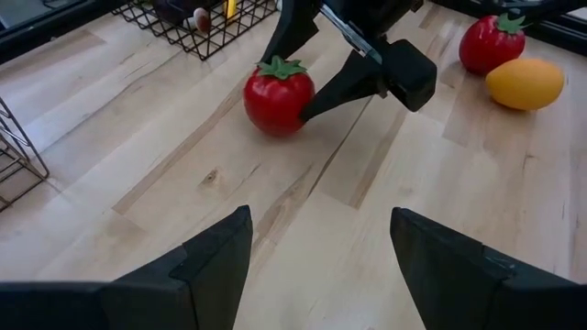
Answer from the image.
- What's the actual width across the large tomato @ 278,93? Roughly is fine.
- ~56 mm.
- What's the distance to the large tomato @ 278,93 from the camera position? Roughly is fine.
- ~256 mm.
